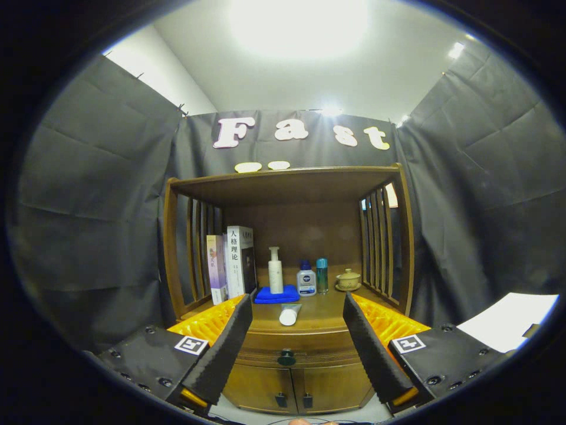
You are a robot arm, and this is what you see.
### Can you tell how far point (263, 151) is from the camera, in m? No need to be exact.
approximately 1.15 meters

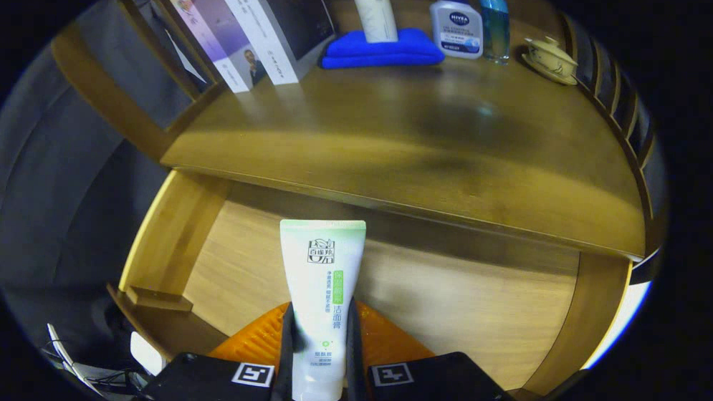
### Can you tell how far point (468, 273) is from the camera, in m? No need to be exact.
approximately 0.21 meters

